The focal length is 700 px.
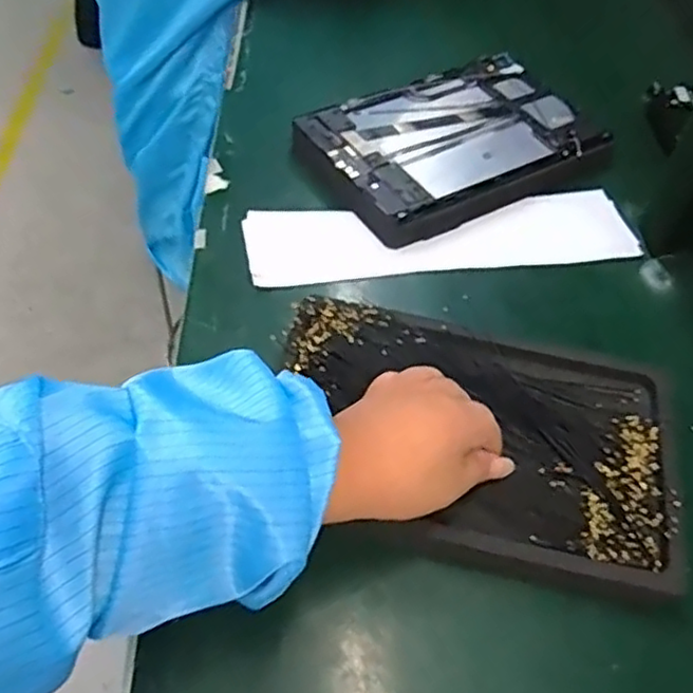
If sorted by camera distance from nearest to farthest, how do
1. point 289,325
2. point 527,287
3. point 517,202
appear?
point 289,325 → point 527,287 → point 517,202

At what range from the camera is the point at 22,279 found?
5.318 ft

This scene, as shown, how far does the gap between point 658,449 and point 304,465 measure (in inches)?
9.68

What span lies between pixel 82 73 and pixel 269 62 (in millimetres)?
1157

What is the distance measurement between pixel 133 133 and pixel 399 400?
28.88 inches

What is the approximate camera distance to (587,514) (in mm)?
398

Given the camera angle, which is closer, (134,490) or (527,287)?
(134,490)

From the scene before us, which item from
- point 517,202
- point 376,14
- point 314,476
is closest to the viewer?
point 314,476

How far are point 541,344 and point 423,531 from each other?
0.167 m

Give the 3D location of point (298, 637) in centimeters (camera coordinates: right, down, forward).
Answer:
(-2.5, 15.0, 36.2)

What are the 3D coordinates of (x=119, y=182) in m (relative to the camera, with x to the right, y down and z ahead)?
(-0.507, -0.367, 1.578)

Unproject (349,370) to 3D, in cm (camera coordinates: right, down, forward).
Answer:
(0.2, 1.5, 45.3)

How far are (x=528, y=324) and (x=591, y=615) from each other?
198 mm

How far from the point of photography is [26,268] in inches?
63.93

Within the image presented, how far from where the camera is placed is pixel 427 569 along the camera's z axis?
0.382 m

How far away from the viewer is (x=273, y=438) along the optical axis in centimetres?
29.4

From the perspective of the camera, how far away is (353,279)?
1.704 ft

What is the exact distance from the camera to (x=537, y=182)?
0.580 m

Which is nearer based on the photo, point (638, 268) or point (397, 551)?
point (397, 551)

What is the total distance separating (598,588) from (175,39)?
2.470 feet

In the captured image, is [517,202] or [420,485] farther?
[517,202]

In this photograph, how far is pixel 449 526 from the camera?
39.0 cm

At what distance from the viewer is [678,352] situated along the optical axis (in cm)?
51.2
